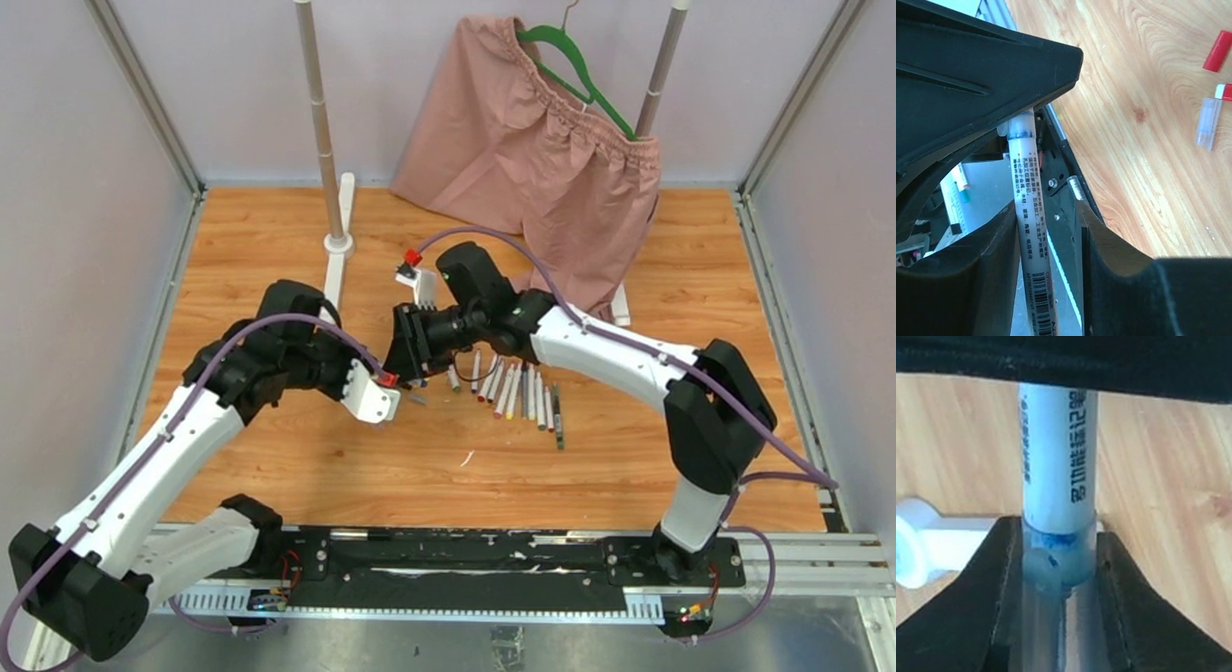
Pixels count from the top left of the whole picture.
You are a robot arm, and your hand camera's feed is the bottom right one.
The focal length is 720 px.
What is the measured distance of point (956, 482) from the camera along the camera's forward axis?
0.469 meters

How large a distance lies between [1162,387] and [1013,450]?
1.100 feet

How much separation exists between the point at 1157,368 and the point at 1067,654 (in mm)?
58

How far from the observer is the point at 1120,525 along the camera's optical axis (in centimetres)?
38.9

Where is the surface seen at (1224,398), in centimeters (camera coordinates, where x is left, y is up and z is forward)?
(-2.0, 1.3, 8.8)

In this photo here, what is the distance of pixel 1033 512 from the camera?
10.9cm

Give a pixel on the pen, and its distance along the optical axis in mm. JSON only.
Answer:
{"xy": [1057, 432], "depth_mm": 99}

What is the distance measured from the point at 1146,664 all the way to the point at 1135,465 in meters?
0.288

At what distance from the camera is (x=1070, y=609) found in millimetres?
118

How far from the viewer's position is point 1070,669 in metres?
0.126

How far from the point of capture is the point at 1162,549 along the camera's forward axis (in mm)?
377

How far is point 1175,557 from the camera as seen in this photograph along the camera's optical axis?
37.4 centimetres

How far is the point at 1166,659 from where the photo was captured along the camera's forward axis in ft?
0.265

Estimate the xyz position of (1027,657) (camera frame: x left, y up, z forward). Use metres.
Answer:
(0.006, -0.026, 0.125)
